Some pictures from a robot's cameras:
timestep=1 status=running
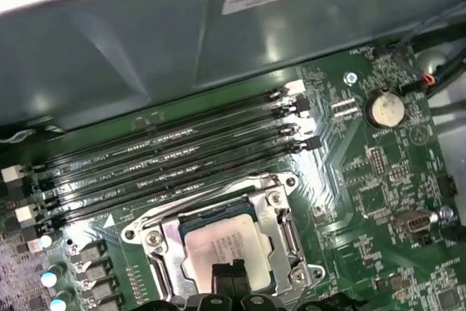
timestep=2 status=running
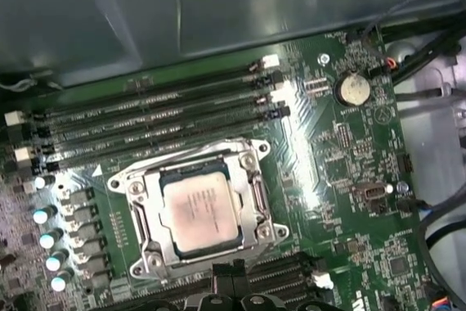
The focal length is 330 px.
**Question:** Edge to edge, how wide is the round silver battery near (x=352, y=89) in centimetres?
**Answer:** Approximately 2.2 centimetres

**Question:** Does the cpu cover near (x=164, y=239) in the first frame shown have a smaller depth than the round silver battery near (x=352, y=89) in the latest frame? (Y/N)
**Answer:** Y

